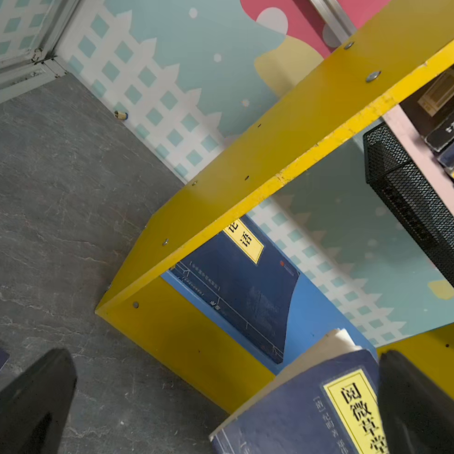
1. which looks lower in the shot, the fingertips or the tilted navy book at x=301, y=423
the tilted navy book at x=301, y=423
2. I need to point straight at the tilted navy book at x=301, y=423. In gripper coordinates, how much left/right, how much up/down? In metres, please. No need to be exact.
0.06 m right, 0.15 m down
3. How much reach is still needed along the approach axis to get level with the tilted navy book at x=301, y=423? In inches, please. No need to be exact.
3 in
